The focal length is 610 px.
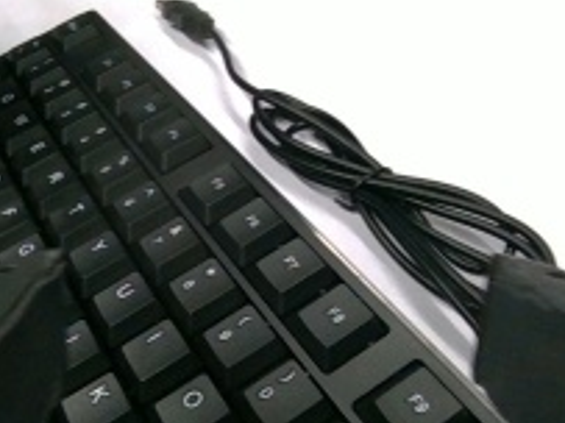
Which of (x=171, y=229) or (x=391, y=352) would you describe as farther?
(x=171, y=229)

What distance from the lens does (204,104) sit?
0.245m

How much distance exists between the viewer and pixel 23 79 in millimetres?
237

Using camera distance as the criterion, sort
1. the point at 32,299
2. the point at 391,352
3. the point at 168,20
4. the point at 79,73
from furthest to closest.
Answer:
the point at 168,20, the point at 79,73, the point at 391,352, the point at 32,299

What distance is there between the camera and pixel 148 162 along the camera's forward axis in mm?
198

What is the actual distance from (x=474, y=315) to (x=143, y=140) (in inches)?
4.58

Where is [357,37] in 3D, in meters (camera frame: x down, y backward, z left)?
(-0.072, -0.262, -0.030)

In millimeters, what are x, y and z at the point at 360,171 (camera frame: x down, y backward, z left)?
(-12, -194, -24)

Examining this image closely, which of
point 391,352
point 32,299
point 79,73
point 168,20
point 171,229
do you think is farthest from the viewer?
point 168,20

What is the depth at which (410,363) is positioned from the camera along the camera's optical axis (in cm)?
14.1

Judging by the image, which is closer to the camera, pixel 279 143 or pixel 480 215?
pixel 480 215

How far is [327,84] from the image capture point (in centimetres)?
24.4

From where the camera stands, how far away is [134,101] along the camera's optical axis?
0.710ft

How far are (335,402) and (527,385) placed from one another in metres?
0.061

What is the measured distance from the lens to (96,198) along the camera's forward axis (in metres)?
0.192

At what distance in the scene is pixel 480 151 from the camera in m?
0.211

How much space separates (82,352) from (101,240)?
0.036m

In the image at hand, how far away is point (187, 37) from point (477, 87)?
127mm

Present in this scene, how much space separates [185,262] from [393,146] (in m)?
0.091

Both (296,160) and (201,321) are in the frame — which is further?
(296,160)

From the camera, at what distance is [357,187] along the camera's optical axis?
0.627ft

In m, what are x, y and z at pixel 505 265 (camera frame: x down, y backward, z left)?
(0.008, -0.091, -0.032)

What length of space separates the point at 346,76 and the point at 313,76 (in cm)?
1.3
